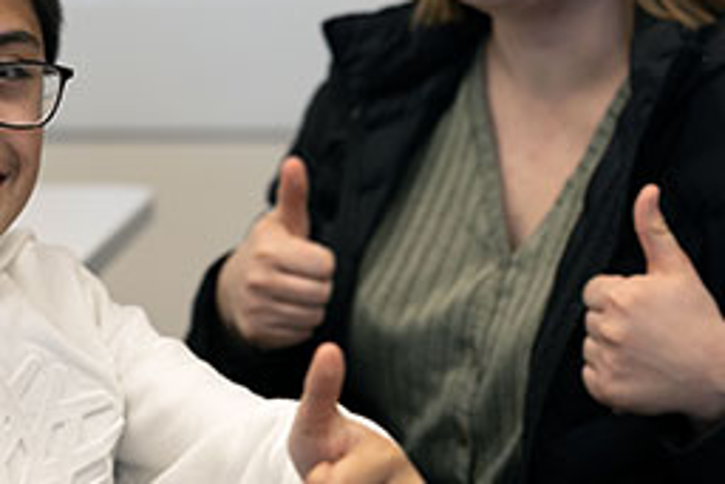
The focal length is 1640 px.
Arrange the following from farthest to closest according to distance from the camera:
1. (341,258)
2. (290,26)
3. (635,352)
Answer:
(290,26) → (341,258) → (635,352)

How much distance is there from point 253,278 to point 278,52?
1397 mm

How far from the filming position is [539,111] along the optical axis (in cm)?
177

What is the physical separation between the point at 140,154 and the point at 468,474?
1.44 m

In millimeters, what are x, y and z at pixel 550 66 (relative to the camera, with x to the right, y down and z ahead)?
(199, -187, 1765)

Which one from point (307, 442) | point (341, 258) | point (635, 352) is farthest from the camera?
point (341, 258)

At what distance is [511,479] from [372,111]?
436mm

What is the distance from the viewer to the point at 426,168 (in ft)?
5.95

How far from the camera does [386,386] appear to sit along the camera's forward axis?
1.74 m

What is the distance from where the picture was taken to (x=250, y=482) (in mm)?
1199

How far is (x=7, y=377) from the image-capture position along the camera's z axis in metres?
1.16

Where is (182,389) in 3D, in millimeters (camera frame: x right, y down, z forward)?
(-135, 111, 1232)

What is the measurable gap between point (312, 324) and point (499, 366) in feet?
0.62

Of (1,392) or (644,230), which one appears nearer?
(1,392)

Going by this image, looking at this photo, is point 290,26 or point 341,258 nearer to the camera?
point 341,258

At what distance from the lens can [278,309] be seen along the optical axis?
1.60 meters

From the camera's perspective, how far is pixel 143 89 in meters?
2.96

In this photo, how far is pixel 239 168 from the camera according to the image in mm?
2959

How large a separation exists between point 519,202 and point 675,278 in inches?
14.0

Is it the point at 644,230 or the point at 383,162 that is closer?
the point at 644,230

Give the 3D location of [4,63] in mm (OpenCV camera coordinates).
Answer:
(-245, -122, 1104)

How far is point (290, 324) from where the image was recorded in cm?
162

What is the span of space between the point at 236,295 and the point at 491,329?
26 cm
